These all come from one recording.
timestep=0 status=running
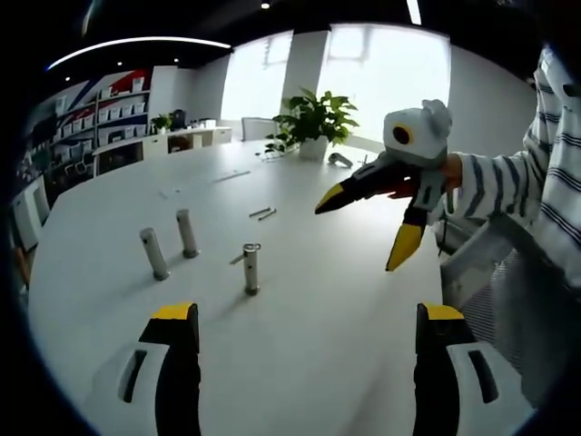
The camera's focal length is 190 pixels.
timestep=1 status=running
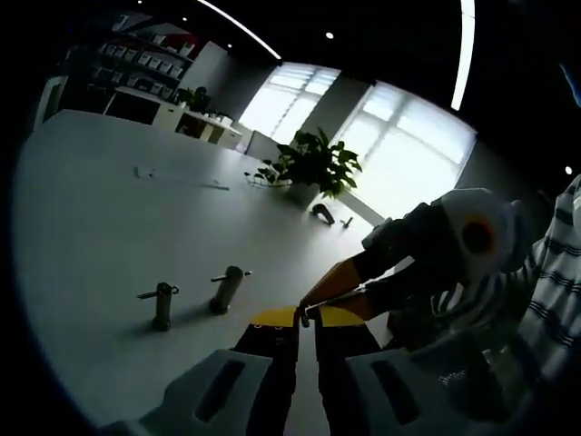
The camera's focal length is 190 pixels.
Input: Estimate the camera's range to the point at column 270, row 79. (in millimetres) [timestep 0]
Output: 2715 mm
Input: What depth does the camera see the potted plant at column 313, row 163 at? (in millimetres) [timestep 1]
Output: 832 mm
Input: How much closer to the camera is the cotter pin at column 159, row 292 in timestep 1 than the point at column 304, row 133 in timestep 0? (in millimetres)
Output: 680 mm
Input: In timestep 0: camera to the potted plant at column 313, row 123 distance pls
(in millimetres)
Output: 795 mm
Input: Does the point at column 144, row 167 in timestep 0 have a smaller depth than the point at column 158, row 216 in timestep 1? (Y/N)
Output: N
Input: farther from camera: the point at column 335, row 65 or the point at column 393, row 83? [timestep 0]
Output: the point at column 335, row 65
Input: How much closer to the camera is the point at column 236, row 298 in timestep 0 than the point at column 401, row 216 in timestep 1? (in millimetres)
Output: 2017 mm
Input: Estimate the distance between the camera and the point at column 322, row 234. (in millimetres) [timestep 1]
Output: 692 mm
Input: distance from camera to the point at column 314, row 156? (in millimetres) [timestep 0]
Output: 895 mm
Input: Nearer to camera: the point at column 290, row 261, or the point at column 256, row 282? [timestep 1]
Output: the point at column 256, row 282
